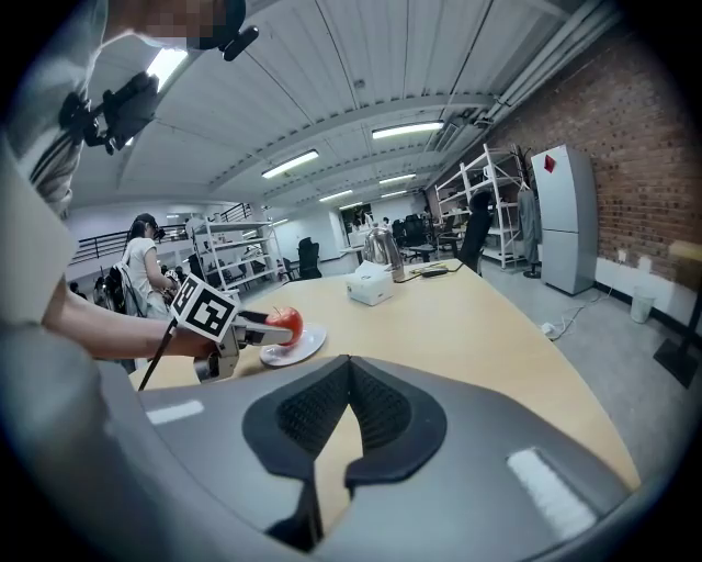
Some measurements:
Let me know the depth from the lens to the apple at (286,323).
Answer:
30.7 cm
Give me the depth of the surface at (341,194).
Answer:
507.3 cm
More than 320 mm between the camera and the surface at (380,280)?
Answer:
yes
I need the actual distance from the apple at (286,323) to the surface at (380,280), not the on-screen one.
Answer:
26.9 cm
